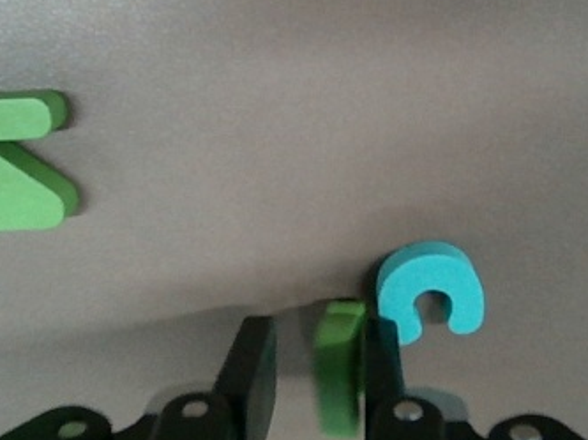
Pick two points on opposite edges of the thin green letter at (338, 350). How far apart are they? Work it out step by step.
Actual size ~ 3.1 cm
Edge pixels: (334, 435), (341, 299)
Size in the image = sqrt((341 - 334)**2 + (435 - 299)**2) = 136 px
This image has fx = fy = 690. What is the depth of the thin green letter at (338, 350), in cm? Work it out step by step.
Depth = focal length * actual size / size in the image = 690 * 3.1 / 136 = 15.7 cm
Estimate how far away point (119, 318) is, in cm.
16.4
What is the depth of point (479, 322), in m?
0.163
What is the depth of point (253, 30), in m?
0.150
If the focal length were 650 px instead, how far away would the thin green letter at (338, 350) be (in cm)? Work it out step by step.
Depth = focal length * actual size / size in the image = 650 * 3.1 / 136 = 14.8 cm
